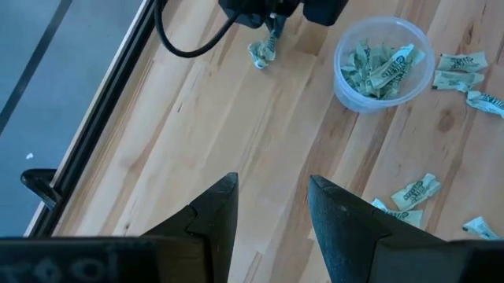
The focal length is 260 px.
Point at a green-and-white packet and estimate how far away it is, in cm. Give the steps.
Position in the image: (420, 189)
Edge pixels: (396, 204), (436, 180)
Size in the image = sqrt((436 - 396)^2 + (204 - 180)^2) = 47 px
Actual size: about 6.1 cm
Distance from the camera = focal length * actual size / size in the image = 260 * 6.1 / 47 = 33.7 cm
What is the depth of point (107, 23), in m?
1.483
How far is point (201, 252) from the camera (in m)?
0.062
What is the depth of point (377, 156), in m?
0.353
